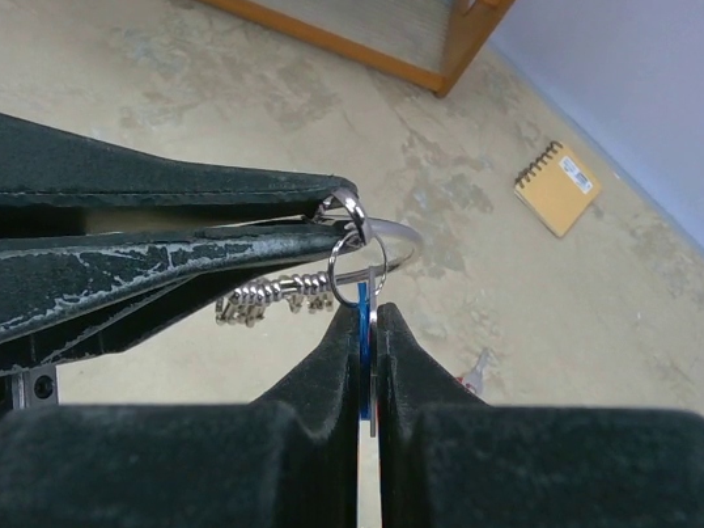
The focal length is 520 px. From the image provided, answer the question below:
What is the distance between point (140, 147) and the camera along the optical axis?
498mm

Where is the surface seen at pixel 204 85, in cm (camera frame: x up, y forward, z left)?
(18.5, 53.5, 15.2)

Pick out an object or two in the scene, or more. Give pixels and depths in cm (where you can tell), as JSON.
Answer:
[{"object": "keyring", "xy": [334, 283]}, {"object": "blue-tagged key", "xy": [365, 298], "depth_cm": 12.8}]

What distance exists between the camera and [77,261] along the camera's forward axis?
0.298 ft

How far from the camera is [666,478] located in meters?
0.031

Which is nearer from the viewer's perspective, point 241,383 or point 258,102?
point 241,383

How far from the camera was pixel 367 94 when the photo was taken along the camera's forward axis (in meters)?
0.584

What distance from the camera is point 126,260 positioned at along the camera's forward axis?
0.094 meters

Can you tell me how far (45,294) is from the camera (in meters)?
0.089

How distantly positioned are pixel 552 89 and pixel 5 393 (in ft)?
2.286

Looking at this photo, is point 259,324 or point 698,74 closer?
point 259,324

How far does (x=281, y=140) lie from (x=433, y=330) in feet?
0.824

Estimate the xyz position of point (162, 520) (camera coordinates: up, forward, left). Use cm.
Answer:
(-1.5, 3.1, 1.1)

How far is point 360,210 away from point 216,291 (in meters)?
0.044

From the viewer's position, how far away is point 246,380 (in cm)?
45.9

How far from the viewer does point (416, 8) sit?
642 mm

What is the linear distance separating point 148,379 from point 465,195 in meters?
0.374

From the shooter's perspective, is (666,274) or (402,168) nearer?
(402,168)
